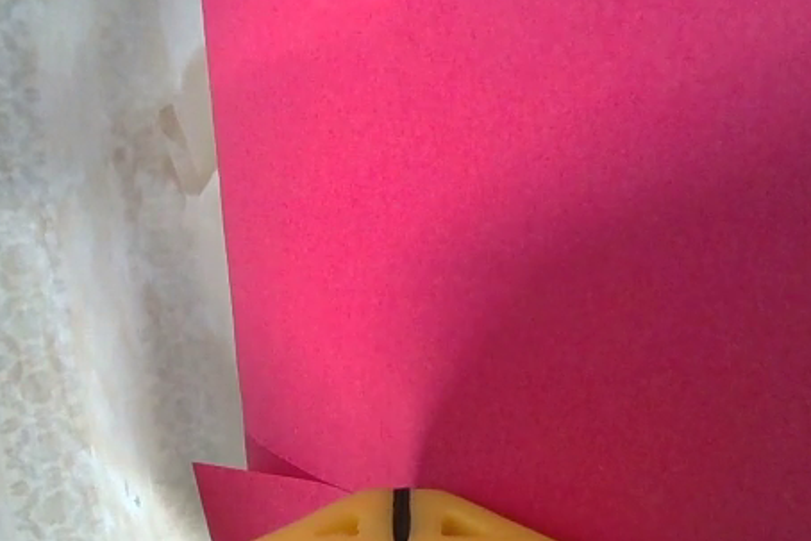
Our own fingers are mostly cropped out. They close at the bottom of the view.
Input: What vertical correction in the tool frame aligns the tool tip with the paper at [545, 75]?
A. up 5.8 centimetres B. down 5.8 centimetres
Output: A
Input: How should I move, left or right, to get my gripper in line with the paper at [545, 75]?
A. right B. left
Output: A
